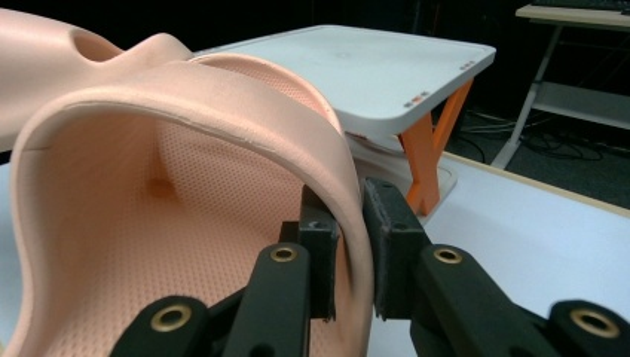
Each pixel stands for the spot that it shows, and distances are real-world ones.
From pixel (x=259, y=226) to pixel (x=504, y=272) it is 271 mm.
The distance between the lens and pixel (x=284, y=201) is 167 mm.
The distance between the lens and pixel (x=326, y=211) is 83 mm.
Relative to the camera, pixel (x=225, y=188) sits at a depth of 170 mm.
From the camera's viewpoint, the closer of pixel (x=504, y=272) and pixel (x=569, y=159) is pixel (x=504, y=272).
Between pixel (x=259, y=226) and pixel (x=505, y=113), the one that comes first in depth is pixel (x=259, y=226).
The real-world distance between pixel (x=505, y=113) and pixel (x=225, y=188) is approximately 2352 mm.
